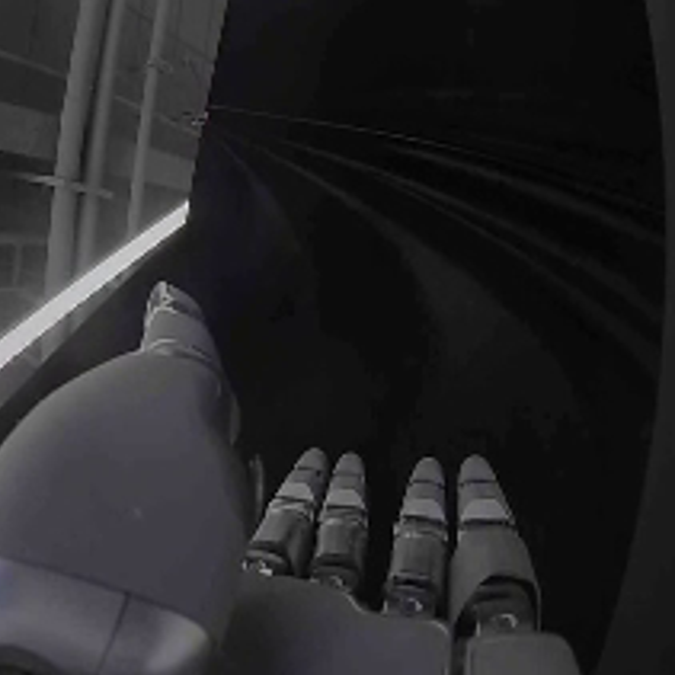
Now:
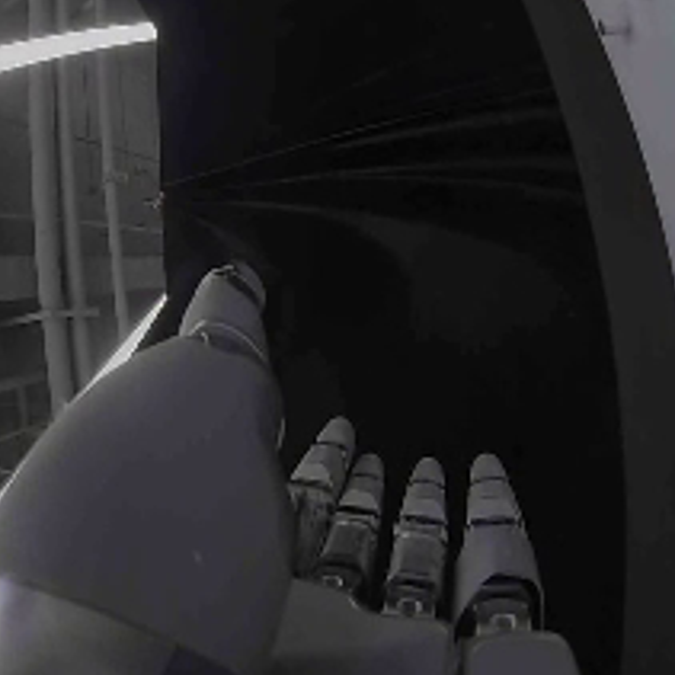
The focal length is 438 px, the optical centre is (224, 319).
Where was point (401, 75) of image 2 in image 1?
[484, 106]
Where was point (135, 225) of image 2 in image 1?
[169, 118]
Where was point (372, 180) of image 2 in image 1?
[425, 202]
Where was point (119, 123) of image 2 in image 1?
[176, 8]
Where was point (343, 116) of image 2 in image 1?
[413, 119]
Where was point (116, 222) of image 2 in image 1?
[150, 109]
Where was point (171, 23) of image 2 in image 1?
out of view
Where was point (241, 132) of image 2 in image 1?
[303, 85]
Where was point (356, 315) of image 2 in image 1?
[373, 335]
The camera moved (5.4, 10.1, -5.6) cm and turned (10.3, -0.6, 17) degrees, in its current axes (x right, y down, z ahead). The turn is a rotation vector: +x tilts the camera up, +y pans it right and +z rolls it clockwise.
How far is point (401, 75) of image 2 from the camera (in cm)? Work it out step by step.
Match in image 1: (484, 106)
Lens distortion: too large to triangulate
Estimated depth ≈ 107.0 cm
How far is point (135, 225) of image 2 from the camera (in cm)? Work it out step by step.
Match in image 1: (169, 118)
Lens distortion: too large to triangulate
Estimated depth ≈ 285.4 cm
